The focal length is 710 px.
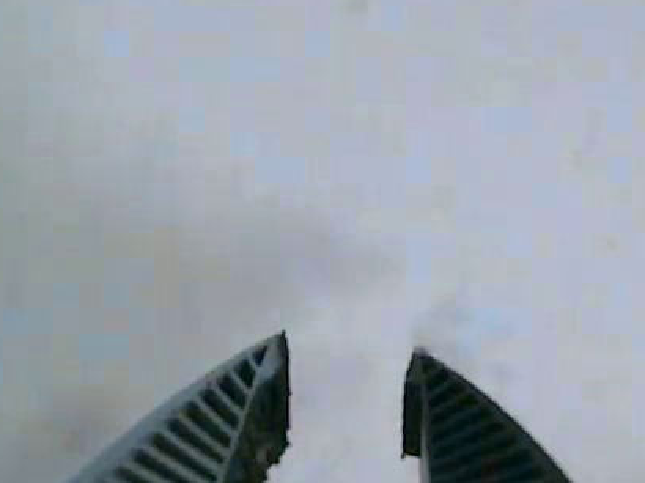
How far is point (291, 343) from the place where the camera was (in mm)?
152

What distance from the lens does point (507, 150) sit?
0.16m

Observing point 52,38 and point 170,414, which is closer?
point 170,414

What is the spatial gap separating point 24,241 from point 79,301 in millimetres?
17

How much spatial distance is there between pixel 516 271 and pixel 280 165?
58mm

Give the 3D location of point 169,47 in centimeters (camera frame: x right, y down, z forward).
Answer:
(-3.4, -4.3, 15.7)

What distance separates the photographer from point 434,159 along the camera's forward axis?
0.16 meters

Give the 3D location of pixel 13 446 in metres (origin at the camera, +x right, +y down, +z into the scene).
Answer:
(-0.061, 0.040, 0.142)

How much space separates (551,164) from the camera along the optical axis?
0.17 m

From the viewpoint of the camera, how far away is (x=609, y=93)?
169 millimetres

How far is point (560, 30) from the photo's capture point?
17.0 centimetres

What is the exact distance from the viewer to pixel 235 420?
0.339ft

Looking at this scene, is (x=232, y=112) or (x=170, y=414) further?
(x=232, y=112)

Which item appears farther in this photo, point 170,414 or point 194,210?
point 194,210

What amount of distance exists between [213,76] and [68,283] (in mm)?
54

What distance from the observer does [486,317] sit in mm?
159

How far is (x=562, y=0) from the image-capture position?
0.562 ft

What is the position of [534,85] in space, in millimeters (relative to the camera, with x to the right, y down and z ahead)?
(49, -36, 167)

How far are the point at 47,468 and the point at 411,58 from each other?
117 millimetres

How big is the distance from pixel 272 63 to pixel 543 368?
90mm

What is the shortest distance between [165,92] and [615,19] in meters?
0.11
